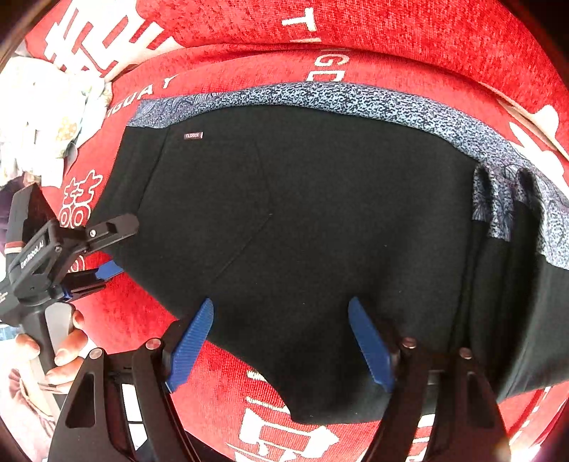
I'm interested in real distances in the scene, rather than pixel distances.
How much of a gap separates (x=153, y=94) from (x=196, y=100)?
0.393ft

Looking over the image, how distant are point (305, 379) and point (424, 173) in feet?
0.435

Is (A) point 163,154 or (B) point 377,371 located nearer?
(B) point 377,371

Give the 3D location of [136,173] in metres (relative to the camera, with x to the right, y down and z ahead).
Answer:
(-0.143, -0.068, 0.176)

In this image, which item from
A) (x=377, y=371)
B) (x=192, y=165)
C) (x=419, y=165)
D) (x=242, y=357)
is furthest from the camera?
(x=192, y=165)

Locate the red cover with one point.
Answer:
(409,42)

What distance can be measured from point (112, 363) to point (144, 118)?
249 millimetres

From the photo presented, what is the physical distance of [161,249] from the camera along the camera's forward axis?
0.147 meters

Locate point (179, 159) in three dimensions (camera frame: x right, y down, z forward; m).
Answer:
(-0.080, -0.066, 0.153)

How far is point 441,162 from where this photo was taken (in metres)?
0.094

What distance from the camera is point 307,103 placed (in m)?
0.118

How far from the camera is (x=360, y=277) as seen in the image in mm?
107

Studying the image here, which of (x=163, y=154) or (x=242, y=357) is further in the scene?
(x=163, y=154)

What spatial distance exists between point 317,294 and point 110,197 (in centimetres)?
23.8

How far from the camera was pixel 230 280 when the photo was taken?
126mm

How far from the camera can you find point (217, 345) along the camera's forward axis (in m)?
0.126

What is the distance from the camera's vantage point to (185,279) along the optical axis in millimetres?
136

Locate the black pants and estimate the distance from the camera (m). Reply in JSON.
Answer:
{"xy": [319, 230], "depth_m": 0.115}

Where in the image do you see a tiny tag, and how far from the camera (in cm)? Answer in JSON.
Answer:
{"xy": [193, 135], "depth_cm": 15.1}

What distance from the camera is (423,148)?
0.097 metres
